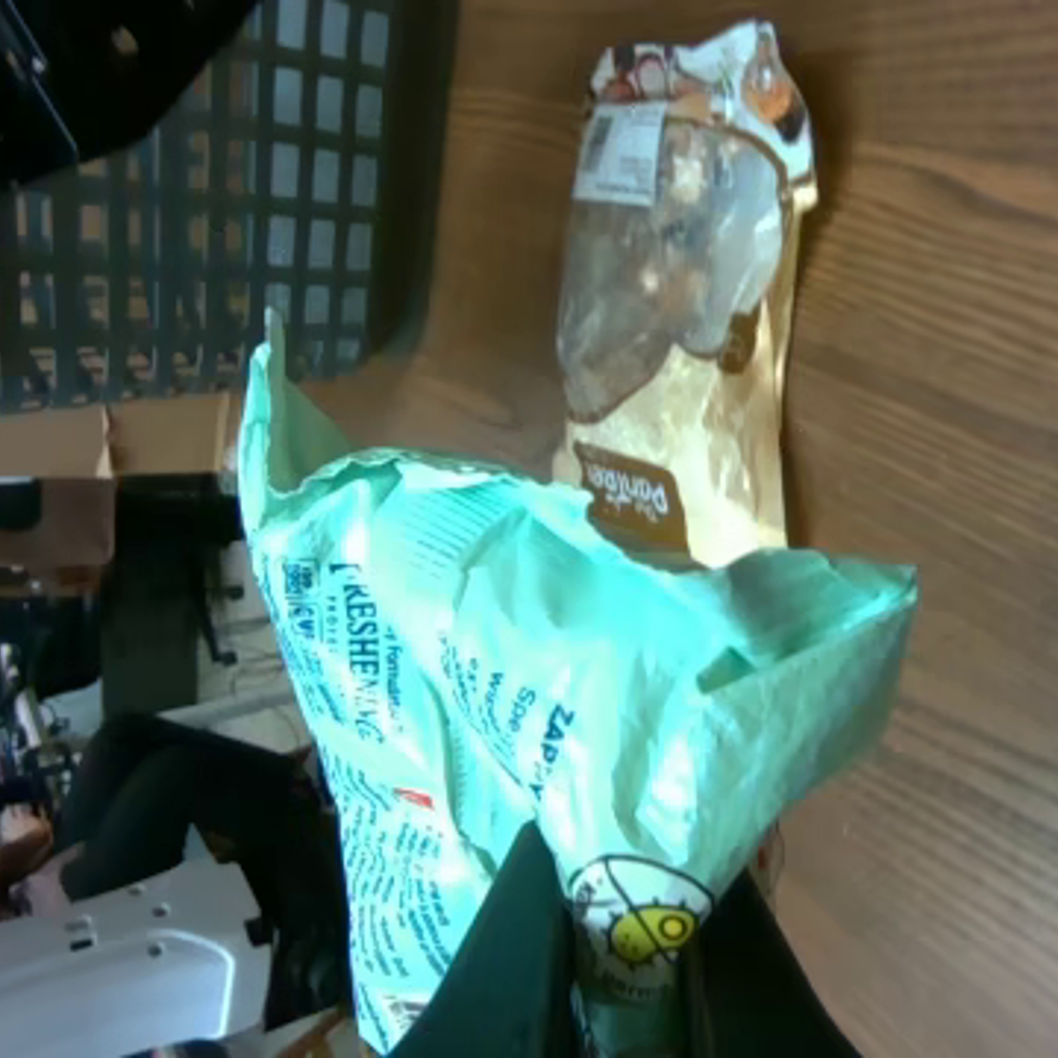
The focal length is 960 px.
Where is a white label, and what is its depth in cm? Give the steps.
Pixel: (615, 177)
Edges: (613, 200), (627, 104)
Size in the image = √((627 - 613)² + (200 - 104)²) = 97 px
Real size ≈ 3.8 cm
Depth = focal length · real size / size in the image = 960 · 3.8 / 97 = 37.6 cm
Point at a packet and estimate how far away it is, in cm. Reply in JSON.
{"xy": [695, 180], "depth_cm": 37.2}
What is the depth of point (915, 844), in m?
0.34
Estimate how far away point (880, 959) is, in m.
0.36
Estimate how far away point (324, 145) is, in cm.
50.3
